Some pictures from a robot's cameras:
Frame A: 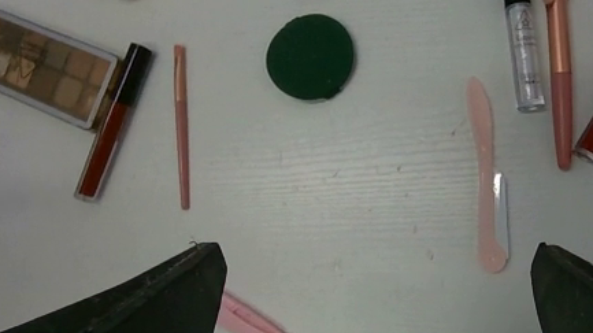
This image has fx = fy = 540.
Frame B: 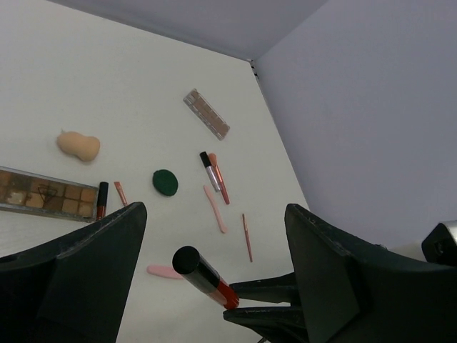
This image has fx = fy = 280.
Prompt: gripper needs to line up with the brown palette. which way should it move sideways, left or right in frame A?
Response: Left.

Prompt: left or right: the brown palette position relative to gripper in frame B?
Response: Left.

